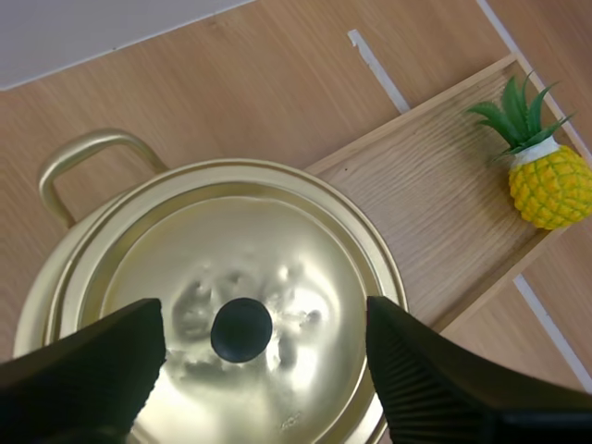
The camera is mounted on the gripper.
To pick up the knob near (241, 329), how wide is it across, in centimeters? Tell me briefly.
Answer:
The knob near (241, 329) has a width of 2.7 centimeters.
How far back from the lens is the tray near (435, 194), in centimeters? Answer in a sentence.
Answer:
The camera is separated from the tray near (435, 194) by 30.0 centimeters.
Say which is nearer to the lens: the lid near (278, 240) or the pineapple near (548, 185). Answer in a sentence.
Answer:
For the lid near (278, 240) versus the pineapple near (548, 185), closer to the camera is the lid.
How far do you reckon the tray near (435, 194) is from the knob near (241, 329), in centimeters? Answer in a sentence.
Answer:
The real-world distance between the tray near (435, 194) and the knob near (241, 329) is approximately 21.2 centimeters.
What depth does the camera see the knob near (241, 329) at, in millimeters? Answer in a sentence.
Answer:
From where the picture was taken, the knob near (241, 329) is about 154 millimeters away.
